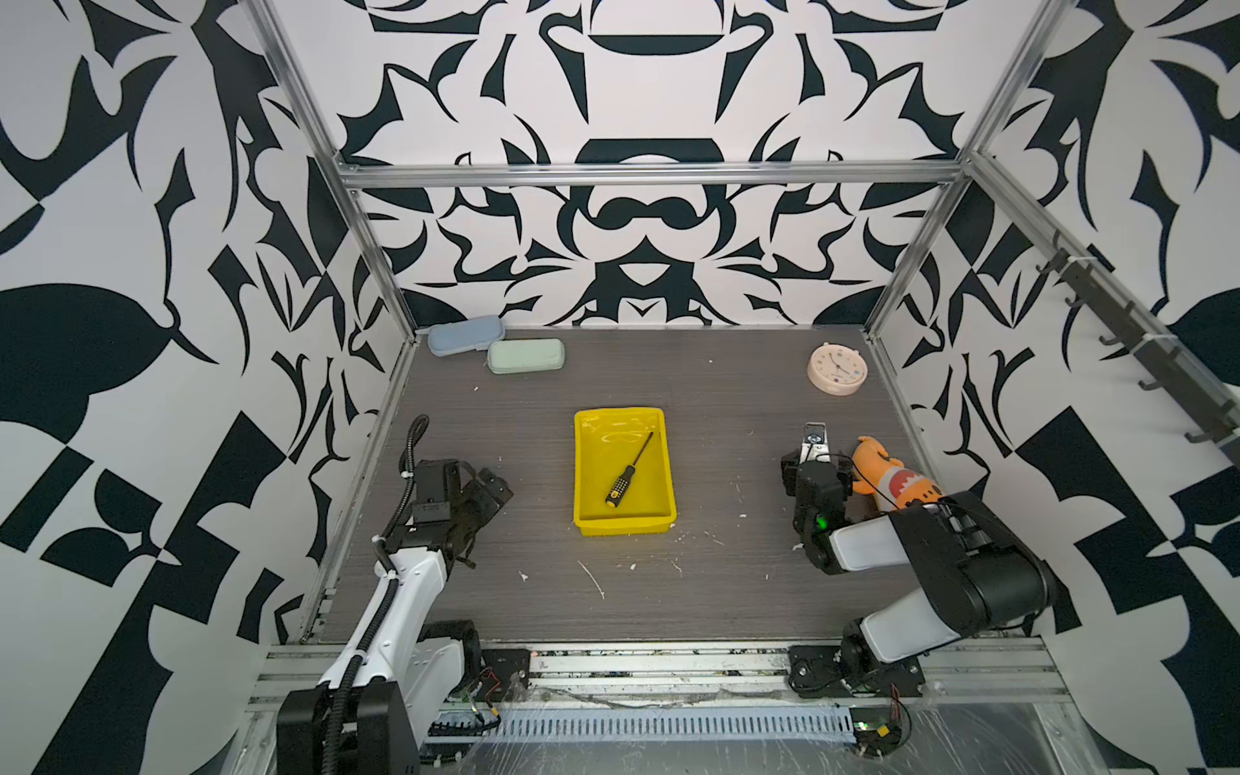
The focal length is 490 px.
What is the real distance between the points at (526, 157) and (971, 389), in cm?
96.3
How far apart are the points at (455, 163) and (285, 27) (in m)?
0.308
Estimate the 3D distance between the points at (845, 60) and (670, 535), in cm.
87.0
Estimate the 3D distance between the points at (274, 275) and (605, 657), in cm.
81.8
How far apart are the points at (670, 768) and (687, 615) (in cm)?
20.6
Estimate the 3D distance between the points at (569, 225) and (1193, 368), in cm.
97.3
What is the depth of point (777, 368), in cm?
115.4
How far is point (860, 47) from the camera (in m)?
0.804
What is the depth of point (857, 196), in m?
1.010
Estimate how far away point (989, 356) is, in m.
0.886
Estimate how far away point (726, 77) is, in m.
0.839
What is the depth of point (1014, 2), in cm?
75.8
